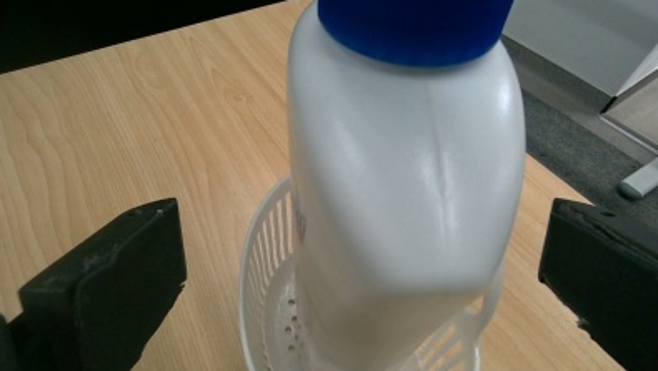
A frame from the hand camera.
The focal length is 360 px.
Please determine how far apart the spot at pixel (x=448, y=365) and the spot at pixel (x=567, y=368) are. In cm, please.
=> 11.8 cm
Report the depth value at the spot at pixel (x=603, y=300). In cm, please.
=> 7.0 cm
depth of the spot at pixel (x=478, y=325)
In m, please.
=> 0.142 m
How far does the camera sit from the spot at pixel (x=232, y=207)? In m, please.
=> 0.295 m
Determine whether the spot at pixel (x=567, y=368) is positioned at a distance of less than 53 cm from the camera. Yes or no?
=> yes
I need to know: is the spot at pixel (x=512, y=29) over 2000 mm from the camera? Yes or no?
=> no
